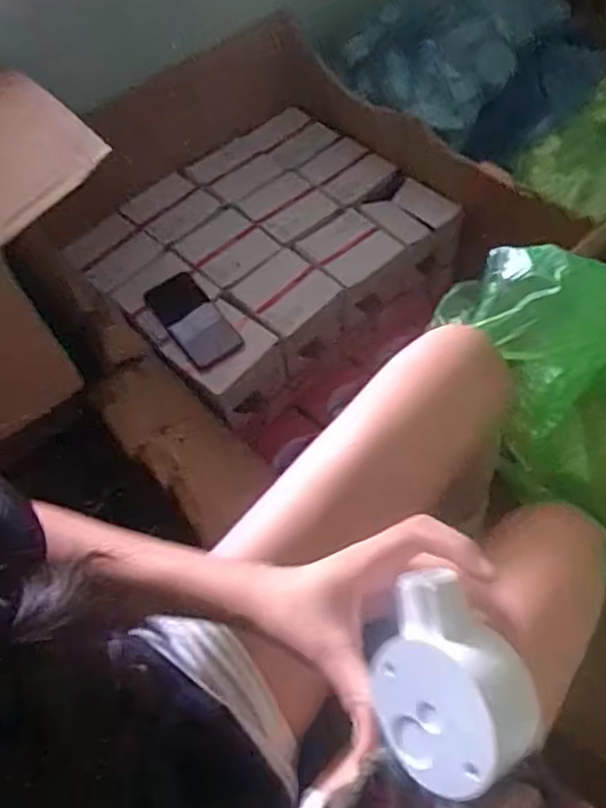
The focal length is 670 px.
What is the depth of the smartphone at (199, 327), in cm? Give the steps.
Opposite edges: (162, 282), (224, 360)
True size parallel to the image plane ~ 14.2 cm
Size in the image = sqrt((224 - 162)**2 + (360 - 282)**2) = 100 px
Distance from the camera = focal length * true size / size in the image = 670 * 14.2 / 100 = 95.1 cm
